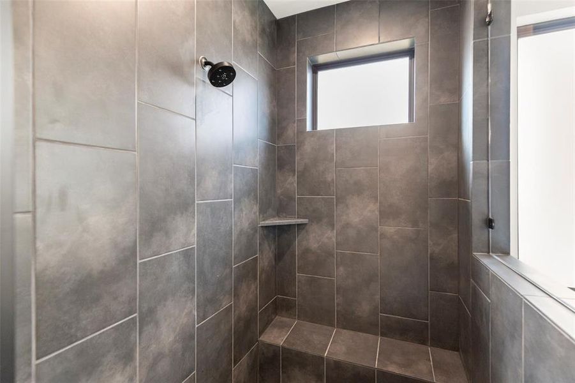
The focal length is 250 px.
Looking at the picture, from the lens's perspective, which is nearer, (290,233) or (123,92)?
(123,92)

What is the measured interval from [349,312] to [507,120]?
148 cm

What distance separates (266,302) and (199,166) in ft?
3.79

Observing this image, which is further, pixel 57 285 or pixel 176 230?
pixel 176 230

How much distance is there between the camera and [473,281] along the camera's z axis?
1.27m

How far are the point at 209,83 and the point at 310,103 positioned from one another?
0.95 m

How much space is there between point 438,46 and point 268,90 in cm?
115

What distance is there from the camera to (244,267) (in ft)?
5.12

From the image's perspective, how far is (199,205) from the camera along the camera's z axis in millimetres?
1196

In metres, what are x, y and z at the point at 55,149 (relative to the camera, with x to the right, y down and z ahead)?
(-0.63, -0.11, 0.68)

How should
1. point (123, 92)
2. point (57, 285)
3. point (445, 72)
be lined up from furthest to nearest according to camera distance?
point (445, 72) > point (123, 92) > point (57, 285)

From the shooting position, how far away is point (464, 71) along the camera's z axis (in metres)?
1.41

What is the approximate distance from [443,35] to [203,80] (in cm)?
151

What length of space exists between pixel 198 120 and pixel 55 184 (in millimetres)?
630

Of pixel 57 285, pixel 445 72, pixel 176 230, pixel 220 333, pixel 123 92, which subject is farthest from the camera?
pixel 445 72

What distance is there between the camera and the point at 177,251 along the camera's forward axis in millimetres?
1071

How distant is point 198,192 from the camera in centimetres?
119

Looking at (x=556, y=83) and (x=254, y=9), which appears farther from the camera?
(x=254, y=9)

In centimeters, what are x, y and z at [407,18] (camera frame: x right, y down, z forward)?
(79, -114, 165)

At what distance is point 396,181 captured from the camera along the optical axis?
169cm

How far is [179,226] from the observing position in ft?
3.54

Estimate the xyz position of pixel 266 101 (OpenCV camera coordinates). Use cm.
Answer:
(-15, -66, 183)

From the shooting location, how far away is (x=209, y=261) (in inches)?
49.8
